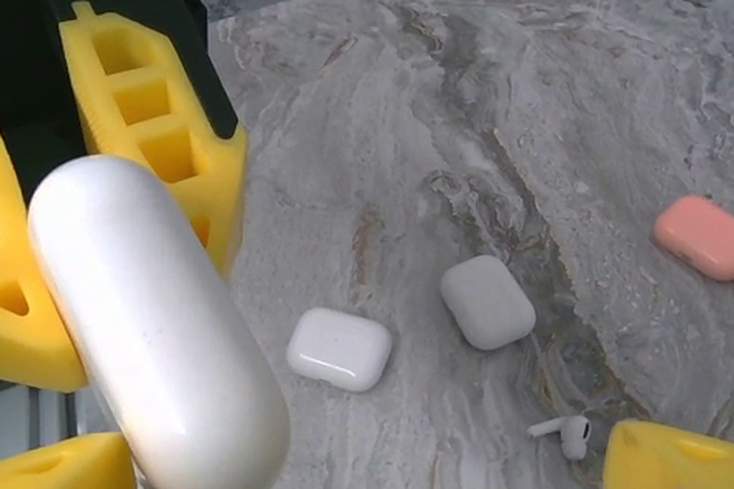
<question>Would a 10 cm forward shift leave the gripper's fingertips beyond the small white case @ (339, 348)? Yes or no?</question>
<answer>No</answer>
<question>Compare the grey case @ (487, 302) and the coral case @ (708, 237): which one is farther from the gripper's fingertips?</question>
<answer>The coral case</answer>
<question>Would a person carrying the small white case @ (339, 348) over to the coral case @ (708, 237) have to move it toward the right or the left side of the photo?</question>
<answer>Right</answer>
